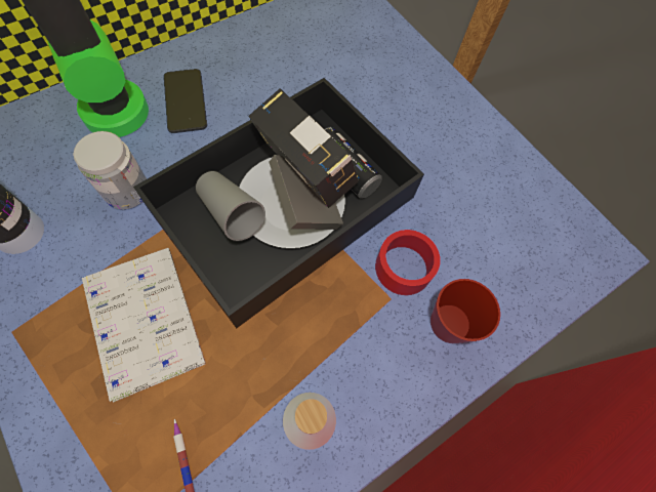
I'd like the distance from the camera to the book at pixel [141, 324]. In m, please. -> The image puts the book at pixel [141, 324] at a depth of 0.642 meters.
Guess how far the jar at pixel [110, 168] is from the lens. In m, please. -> Relative to the camera, the jar at pixel [110, 168] sits at a depth of 0.636 meters.
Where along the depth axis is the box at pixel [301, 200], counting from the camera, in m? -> From the viewpoint of this photo, the box at pixel [301, 200] is 0.669 meters away.
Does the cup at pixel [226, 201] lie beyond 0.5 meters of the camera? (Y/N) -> Y
